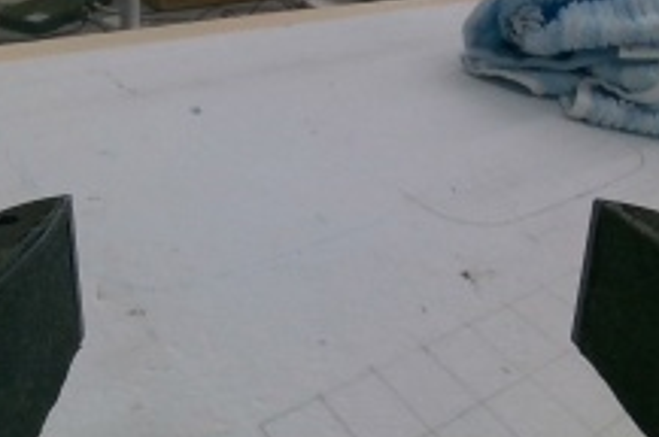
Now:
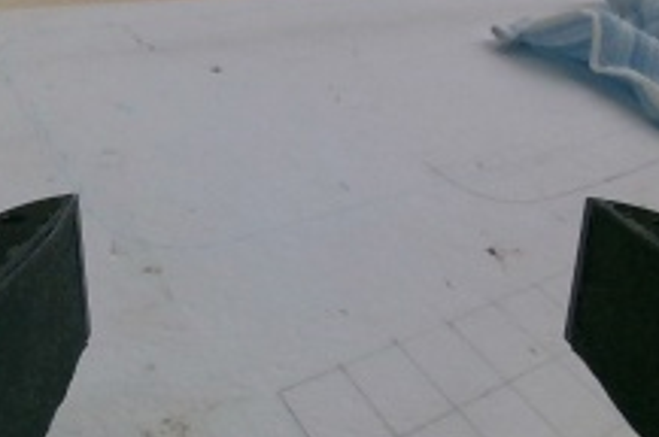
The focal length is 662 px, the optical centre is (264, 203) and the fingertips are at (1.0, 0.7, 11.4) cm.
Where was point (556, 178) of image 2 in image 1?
[528, 198]
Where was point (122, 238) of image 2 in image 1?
[108, 282]
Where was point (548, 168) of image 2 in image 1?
[520, 189]
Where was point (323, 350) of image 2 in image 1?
[303, 381]
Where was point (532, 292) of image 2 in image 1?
[505, 313]
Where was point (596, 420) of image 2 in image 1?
[567, 435]
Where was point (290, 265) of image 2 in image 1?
[269, 300]
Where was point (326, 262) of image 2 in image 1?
[305, 295]
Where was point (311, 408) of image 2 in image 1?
out of view
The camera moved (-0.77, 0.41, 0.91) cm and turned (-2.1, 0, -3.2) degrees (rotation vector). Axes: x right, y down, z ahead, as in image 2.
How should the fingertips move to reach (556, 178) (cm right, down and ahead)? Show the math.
Same point in image 1: (528, 198)
Lens distortion: small
With the camera's turn undone = (528, 198) rotated by (2.1, 0, 3.2) degrees = (529, 188)
Shift in x = 529 − 556 = -27 px
Pixels from centre = 529 − 264 = 265 px
Depth = (focal length × move right − pixels from centre × move ahead) / shift = (662 × (-0.77) − 265 × 0.91) / (-27) = (-509.74 − 241.15) / (-27) = -750.89 / (-27) = 27.8 cm
Right of the camera = (x − centre x) × depth / focal length = (556 − 264) × 27.8 / 662 = 12.3 cm
Down from the camera = (y − centre y) × depth / focal length = (178 − 203) × 27.8 / 662 = -1.0 cm
From the fingertips = (right, down, depth) − fingertips = (12.3, -1.0, 27.8) − (1.0, 0.7, 11.4) = (11.3, -1.7, 16.4) cm
Would closing now pinch that exact spot? no
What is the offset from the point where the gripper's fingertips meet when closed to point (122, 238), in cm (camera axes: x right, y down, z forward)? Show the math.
Same point in image 1: (108, 282)
Lens distortion: small
With the camera's turn undone = (108, 282) rotated by (2.1, 0, 3.2) degrees = (105, 249)
Shift in x = 105 − 122 = -17 px
Pixels from centre = 105 − 264 = -159 px
Depth = (focal length × move right − pixels from centre × move ahead) / shift = (662 × (-0.77) − (-159) × 0.91) / (-17) = (-509.74 − (-144.69)) / (-17) = -365.05 / (-17) = 21.5 cm
Right of the camera = (x − centre x) × depth / focal length = (122 − 264) × 21.5 / 662 = -4.6 cm
Down from the camera = (y − centre y) × depth / focal length = (238 − 203) × 21.5 / 662 = 1.1 cm
From the fingertips = (right, down, depth) − fingertips = (-4.6, 1.1, 21.5) − (1.0, 0.7, 11.4) = (-5.6, 0.4, 10.1) cm
Would closing now pinch that exact spot? no
